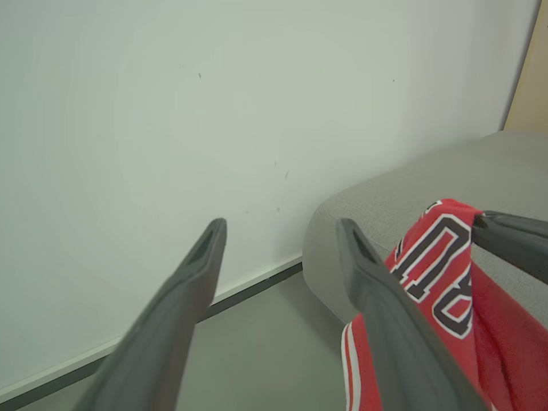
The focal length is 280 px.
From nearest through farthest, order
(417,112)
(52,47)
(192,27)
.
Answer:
(52,47), (192,27), (417,112)

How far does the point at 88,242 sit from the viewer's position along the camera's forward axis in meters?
0.518

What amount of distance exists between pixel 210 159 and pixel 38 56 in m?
0.311

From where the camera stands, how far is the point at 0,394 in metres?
0.510

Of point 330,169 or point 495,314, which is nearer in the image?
point 495,314

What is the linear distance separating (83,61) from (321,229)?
49.5 cm

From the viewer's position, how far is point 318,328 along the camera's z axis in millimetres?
709

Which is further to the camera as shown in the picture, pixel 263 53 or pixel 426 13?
pixel 426 13

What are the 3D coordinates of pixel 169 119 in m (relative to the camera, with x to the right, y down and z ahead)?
(-0.192, -0.160, 0.521)

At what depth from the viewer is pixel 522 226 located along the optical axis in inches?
6.20

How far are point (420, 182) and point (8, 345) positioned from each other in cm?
94.3

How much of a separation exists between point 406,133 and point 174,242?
2.718ft

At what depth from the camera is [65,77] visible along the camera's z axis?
1.361 feet

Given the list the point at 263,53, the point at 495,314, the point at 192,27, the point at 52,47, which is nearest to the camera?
the point at 495,314

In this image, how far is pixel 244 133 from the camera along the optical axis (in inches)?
24.25

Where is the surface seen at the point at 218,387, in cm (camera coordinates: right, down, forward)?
(-12.0, 39.9, 58.1)

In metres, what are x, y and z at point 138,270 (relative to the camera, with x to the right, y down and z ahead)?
(-0.291, 0.142, 0.595)

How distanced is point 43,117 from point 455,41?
110.7cm

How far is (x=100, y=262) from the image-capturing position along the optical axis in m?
0.542

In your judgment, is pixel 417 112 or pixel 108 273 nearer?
pixel 108 273

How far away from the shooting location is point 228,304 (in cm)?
76.8

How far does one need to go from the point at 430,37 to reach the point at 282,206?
2.196 feet

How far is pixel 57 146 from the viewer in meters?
0.440
